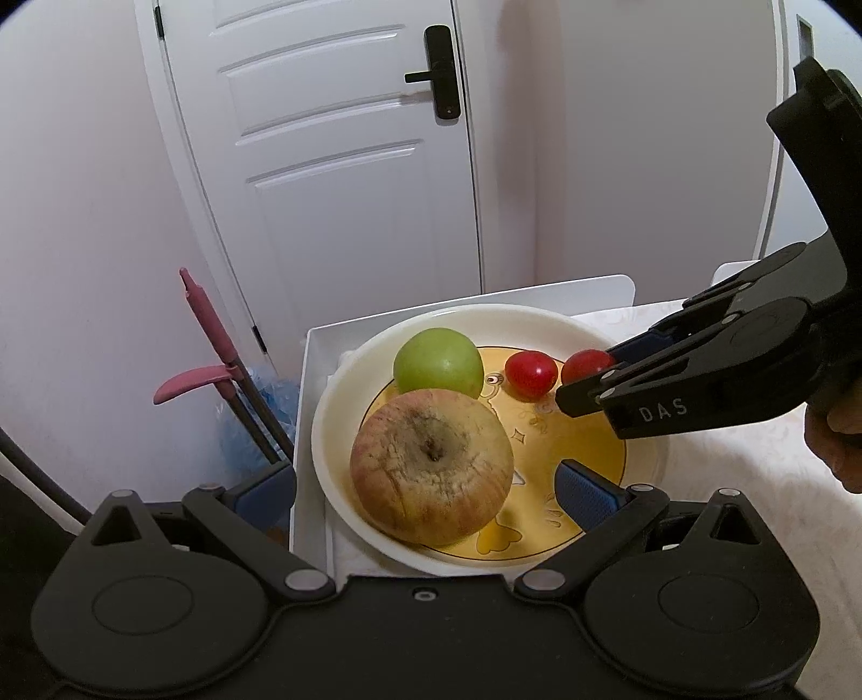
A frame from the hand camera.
- Would you mind estimating how wide the large brownish apple is?
- 0.068 meters
- how far the large brownish apple @ (432, 462) from the plate @ (531, 528)
- 0.073 meters
- What's the depth of the large brownish apple in this frame?
- 0.160 meters
